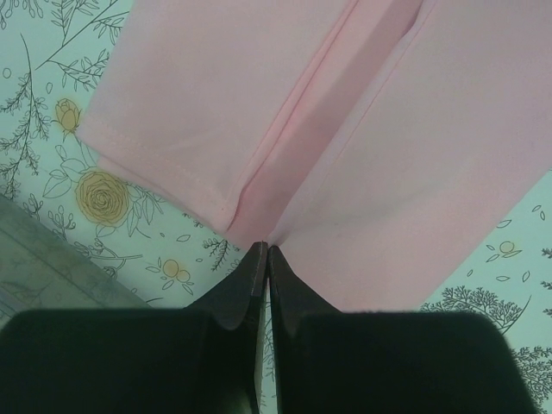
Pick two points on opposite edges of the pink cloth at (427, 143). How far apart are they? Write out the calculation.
Actual span ≈ 10.2 cm
Edges: (361, 98), (515, 202)
Span in the image = √((515 - 361)² + (202 - 98)²) = 186 px
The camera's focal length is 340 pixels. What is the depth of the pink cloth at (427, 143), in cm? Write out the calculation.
Depth = focal length · actual span / span in the image = 340 · 10.2 / 186 = 18.6 cm
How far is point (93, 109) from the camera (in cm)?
20.5
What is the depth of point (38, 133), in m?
0.220
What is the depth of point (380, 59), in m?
0.180
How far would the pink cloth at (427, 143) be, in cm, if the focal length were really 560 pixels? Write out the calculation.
Depth = focal length · actual span / span in the image = 560 · 10.2 / 186 = 30.7 cm
